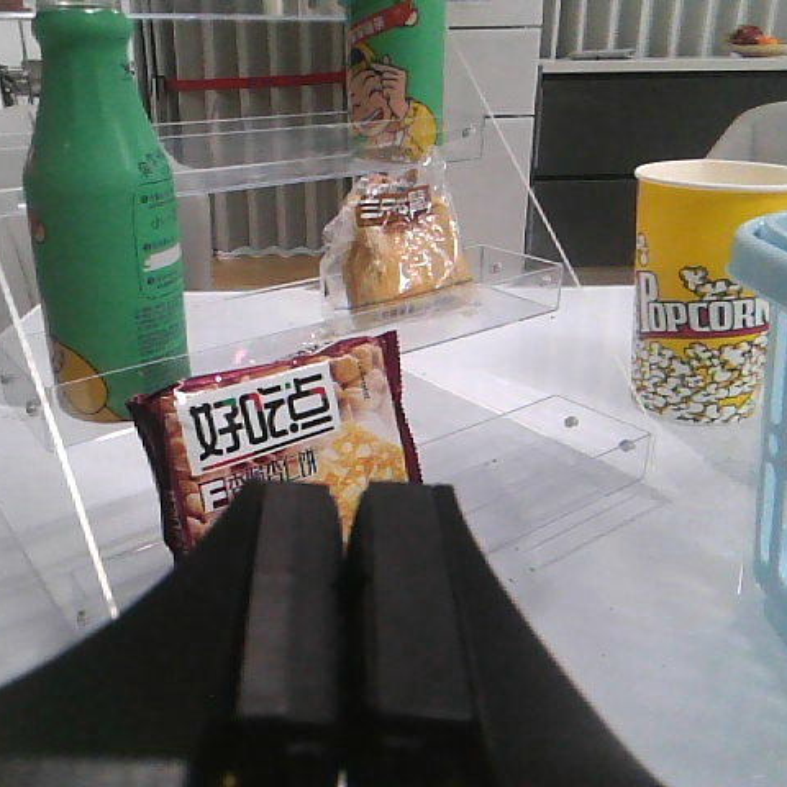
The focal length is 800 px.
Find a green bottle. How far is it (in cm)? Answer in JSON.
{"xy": [107, 213], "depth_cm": 34.8}
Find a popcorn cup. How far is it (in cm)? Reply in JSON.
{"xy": [709, 289], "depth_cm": 54.9}
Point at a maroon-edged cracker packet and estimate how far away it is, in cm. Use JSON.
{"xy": [284, 435], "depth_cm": 37.1}
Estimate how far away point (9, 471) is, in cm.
54.7
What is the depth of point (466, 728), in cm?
6.7
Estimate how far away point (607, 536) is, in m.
0.47
